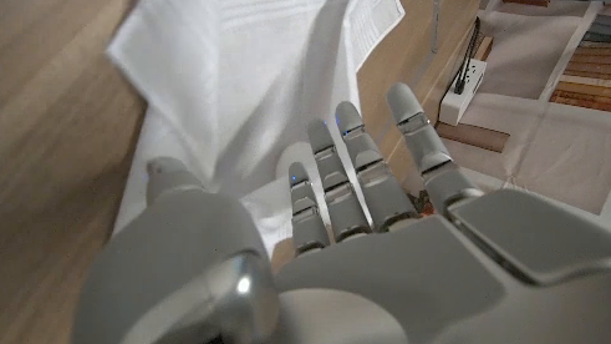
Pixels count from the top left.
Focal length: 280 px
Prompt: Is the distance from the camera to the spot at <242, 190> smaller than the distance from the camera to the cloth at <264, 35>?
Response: no

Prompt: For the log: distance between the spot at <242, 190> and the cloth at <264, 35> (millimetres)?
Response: around 120 millimetres

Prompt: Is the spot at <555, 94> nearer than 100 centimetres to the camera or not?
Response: yes

